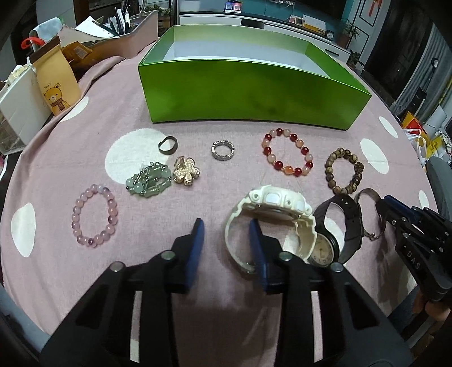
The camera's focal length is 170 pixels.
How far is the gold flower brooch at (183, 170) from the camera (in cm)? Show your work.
Actual span ≈ 2.2 cm
Edges: (174, 167), (199, 175)
Span in the image = √((199 - 174)² + (175 - 167)²) = 26 px
Distance from the camera = focal length · actual span / span in the image = 170 · 2.2 / 26 = 14.4 cm
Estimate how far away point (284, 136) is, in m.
0.19
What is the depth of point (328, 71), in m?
0.22
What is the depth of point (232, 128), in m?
0.18
